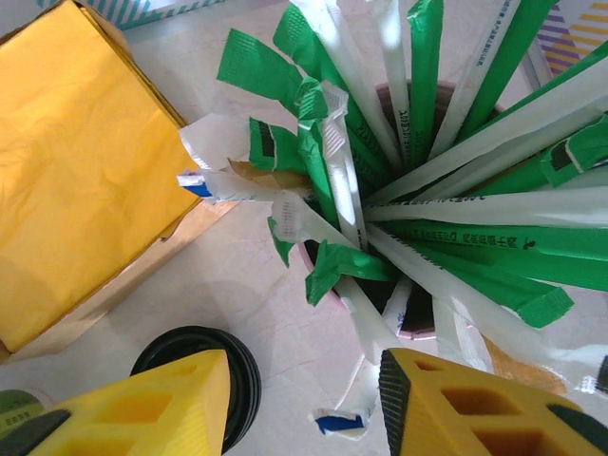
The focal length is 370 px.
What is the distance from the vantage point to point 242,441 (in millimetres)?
289

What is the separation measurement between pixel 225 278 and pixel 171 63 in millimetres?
206

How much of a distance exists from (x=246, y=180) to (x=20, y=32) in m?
0.312

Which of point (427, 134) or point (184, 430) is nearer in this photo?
point (184, 430)

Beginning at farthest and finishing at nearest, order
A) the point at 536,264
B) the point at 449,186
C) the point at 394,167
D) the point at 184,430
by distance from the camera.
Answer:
the point at 394,167 → the point at 449,186 → the point at 536,264 → the point at 184,430

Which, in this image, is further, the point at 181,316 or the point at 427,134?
the point at 181,316

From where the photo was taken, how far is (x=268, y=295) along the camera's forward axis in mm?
304

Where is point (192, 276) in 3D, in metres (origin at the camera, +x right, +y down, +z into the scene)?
(-0.089, 0.040, 0.311)

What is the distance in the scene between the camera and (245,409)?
245mm

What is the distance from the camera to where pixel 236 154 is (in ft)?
0.332

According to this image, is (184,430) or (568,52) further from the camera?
(568,52)

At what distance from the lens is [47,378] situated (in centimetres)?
30.8

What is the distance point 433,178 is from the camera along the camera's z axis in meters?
0.171

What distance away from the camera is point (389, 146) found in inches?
7.19

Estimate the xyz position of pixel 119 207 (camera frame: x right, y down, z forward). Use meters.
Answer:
(-0.138, -0.017, 0.285)

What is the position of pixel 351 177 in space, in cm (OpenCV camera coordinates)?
(1.7, -1.6, 11.8)

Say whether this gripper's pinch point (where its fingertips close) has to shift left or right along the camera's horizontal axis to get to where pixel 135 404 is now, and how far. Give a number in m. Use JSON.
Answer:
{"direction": "left", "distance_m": 0.033}

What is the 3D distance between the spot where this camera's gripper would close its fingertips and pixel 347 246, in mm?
44

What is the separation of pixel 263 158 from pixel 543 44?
378 mm

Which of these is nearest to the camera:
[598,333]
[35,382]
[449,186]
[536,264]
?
[536,264]

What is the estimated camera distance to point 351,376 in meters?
0.291

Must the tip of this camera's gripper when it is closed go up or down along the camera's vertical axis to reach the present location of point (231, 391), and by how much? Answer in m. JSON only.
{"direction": "down", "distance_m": 0.076}

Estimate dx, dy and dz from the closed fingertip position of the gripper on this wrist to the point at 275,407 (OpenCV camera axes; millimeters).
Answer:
(-20, 104, 199)

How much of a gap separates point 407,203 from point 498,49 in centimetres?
7.2

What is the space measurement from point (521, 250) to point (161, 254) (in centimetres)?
23.6

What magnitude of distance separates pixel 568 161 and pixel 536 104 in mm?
22

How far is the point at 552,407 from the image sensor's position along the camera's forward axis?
62 mm
